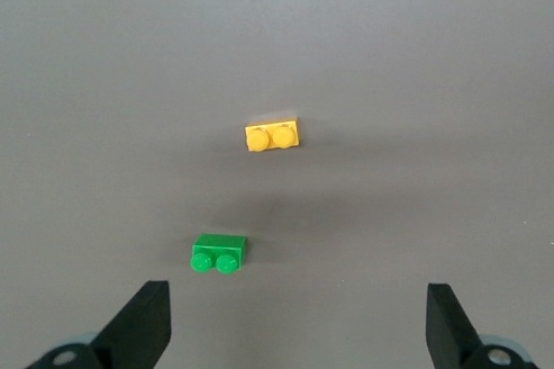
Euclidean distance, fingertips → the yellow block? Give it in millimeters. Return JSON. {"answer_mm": 372}
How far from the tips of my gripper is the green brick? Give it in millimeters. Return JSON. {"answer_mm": 427}
